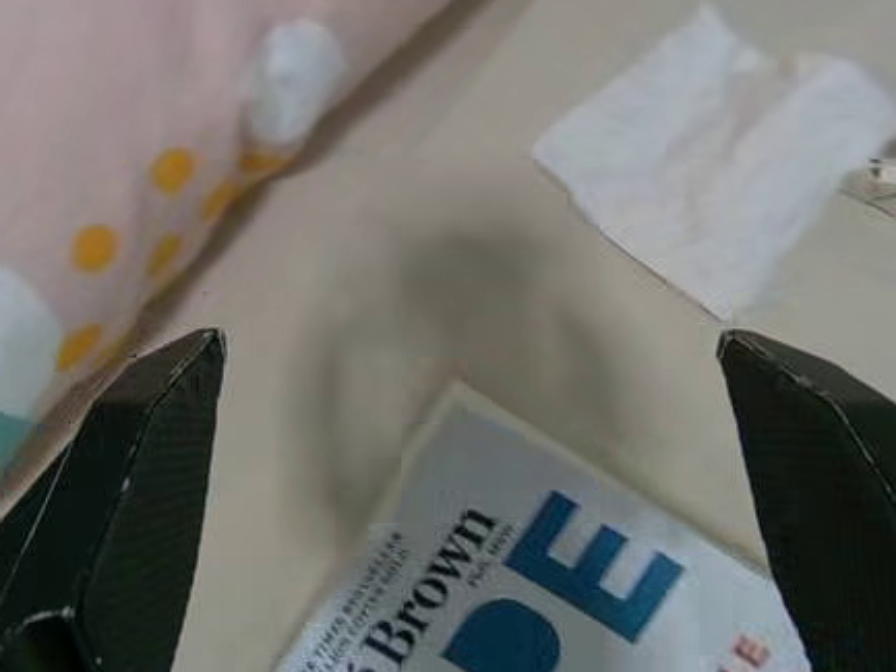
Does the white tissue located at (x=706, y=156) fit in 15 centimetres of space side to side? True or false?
true

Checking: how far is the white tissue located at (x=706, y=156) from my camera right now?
0.299 metres

